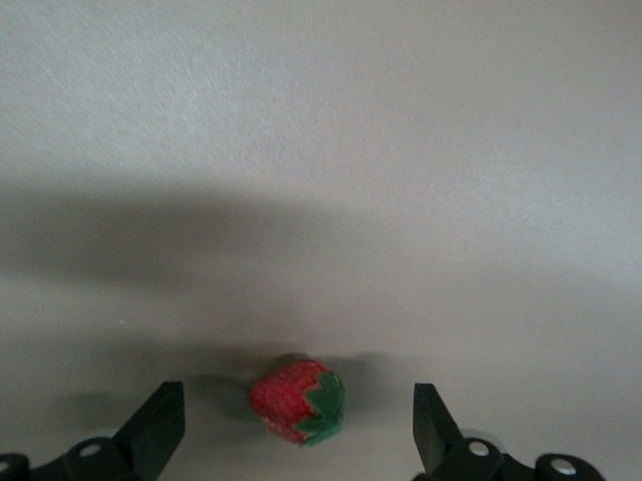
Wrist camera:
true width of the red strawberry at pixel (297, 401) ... 33 mm.
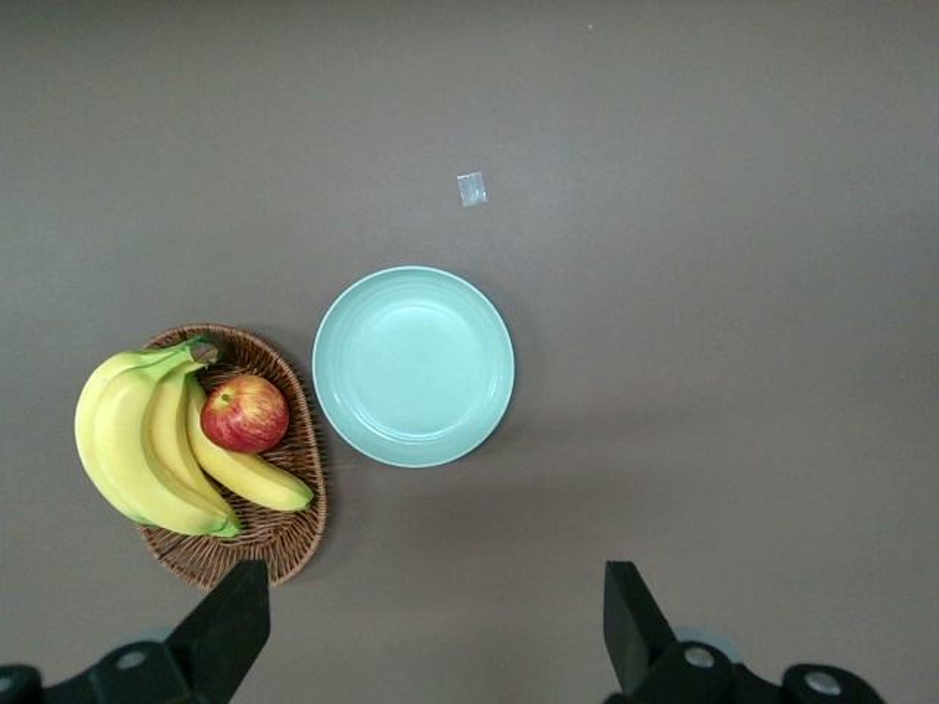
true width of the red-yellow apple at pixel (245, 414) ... 73 mm.
